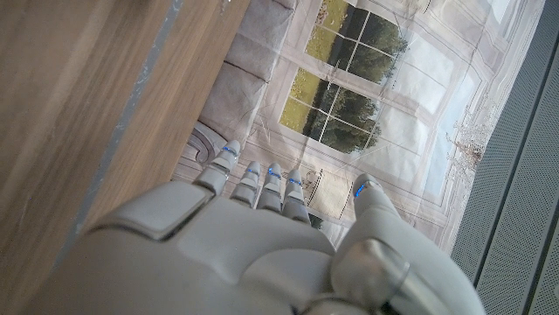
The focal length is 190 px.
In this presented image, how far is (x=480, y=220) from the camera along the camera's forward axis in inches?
44.94

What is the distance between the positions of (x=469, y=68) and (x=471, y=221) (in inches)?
39.54

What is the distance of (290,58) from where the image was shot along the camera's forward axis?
52.6cm

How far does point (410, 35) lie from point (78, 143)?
2.298ft

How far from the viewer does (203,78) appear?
0.405m

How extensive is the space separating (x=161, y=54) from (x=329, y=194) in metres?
0.483

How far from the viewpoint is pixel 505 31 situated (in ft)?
2.015

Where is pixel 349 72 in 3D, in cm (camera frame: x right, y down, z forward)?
(18.4, -23.5, 53.5)

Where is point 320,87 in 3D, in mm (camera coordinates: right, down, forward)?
(103, -197, 542)

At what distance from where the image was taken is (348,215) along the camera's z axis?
59.1 centimetres

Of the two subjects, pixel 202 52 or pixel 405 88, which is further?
pixel 405 88

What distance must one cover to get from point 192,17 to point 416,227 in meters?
0.715

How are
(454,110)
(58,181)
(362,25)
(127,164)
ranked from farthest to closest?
(454,110) → (362,25) → (127,164) → (58,181)

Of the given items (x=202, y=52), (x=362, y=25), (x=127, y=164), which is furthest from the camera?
(x=362, y=25)

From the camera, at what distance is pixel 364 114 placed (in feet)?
1.777

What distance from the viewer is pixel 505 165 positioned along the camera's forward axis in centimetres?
113.6

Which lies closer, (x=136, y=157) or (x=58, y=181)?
(x=58, y=181)

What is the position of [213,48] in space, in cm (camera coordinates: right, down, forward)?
(-14.1, -21.6, 39.3)

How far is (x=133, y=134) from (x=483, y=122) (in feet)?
3.142

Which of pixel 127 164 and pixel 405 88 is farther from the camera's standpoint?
pixel 405 88

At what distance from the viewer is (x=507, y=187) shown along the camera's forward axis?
3.647ft

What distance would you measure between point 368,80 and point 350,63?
6.5cm

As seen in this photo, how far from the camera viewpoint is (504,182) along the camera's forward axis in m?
1.126
